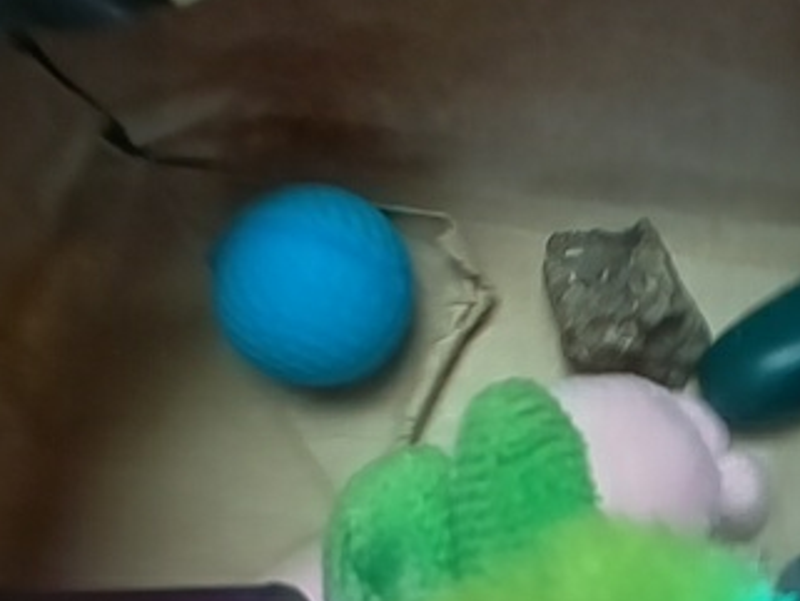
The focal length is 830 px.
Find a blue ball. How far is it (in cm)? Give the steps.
Position in the image: (310, 263)
Edge pixels: (314, 188), (314, 387)
Apparent span = 387 − 188 = 199 px
True span ≈ 4.1 cm
Distance from the camera = focal length × true span / apparent span = 830 × 4.1 / 199 = 17.1 cm
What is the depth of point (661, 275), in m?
0.181
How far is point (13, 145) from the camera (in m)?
0.167
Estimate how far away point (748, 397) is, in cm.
17.2
